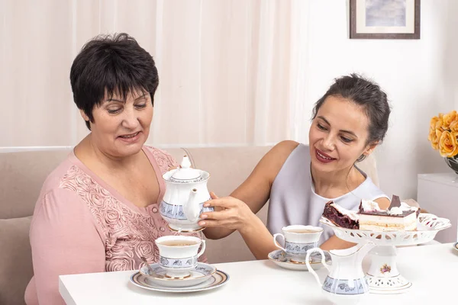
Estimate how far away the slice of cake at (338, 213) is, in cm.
225.0
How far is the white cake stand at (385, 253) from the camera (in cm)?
223.6
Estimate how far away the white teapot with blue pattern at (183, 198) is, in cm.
225.1
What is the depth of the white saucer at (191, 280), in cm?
221.5
